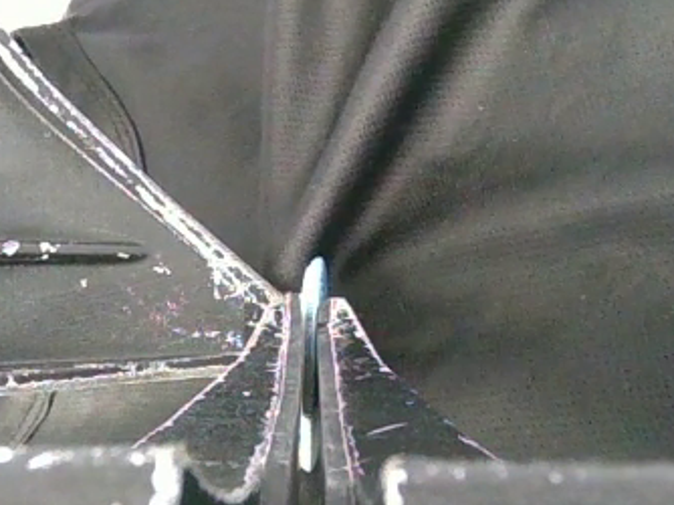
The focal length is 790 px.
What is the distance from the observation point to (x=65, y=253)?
0.450ft

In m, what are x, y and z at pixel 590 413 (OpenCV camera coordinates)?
(0.047, 0.030, 0.149)

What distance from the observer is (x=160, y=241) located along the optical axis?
14.6 cm

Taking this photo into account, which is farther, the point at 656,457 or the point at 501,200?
the point at 501,200

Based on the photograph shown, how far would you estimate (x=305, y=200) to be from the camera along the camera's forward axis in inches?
7.64

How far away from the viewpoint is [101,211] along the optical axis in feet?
0.467

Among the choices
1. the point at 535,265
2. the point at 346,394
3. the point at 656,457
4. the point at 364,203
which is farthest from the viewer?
the point at 364,203

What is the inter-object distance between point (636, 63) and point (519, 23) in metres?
0.029

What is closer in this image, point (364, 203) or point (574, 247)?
point (574, 247)

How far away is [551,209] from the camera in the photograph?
16.3 cm

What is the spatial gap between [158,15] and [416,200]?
113mm

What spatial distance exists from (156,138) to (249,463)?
168 mm

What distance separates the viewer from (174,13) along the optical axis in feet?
0.775

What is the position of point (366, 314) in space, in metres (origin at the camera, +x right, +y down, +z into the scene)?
(0.006, 0.014, 0.179)

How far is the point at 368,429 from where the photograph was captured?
8.7cm

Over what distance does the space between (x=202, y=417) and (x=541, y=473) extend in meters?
0.062

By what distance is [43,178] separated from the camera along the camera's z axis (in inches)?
5.47

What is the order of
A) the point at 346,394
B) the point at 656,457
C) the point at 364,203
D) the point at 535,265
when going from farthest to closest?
the point at 364,203
the point at 535,265
the point at 656,457
the point at 346,394

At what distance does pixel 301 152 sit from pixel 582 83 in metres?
0.070

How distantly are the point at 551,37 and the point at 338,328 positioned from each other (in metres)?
0.089

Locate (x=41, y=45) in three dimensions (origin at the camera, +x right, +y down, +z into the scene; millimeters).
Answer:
(-99, -69, 258)

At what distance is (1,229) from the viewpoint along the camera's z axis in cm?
13.5

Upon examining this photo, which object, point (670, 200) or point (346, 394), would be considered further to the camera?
point (670, 200)
